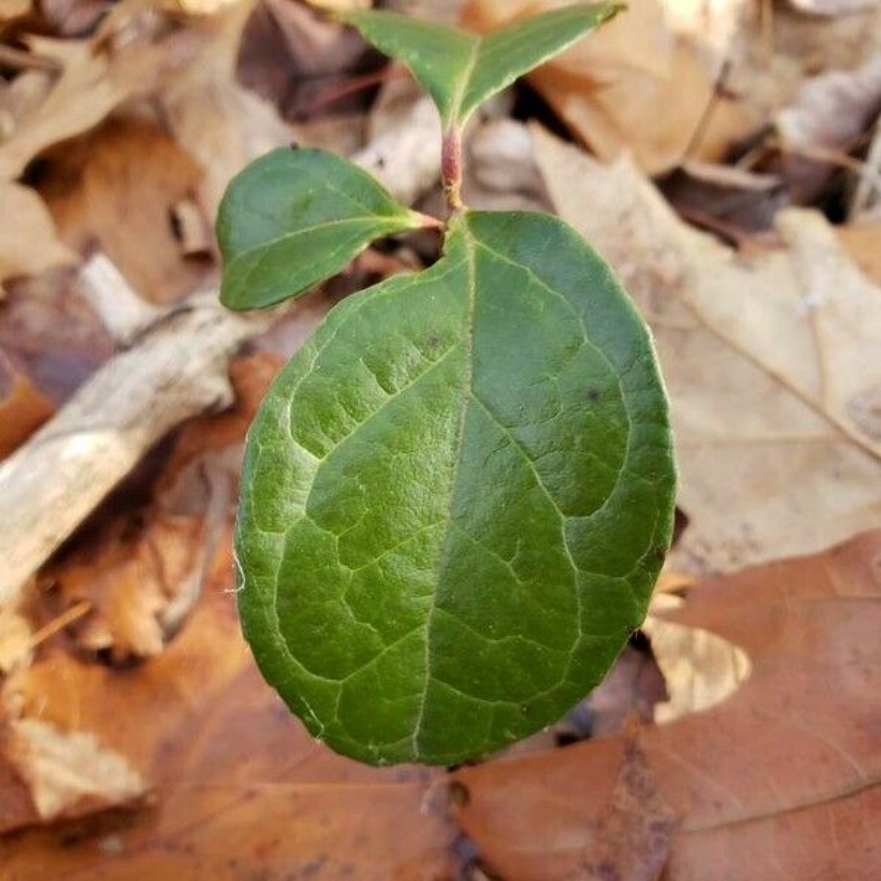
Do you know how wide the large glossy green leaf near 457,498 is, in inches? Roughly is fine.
Around 1 in
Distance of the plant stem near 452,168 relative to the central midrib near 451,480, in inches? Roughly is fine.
Around 1 in
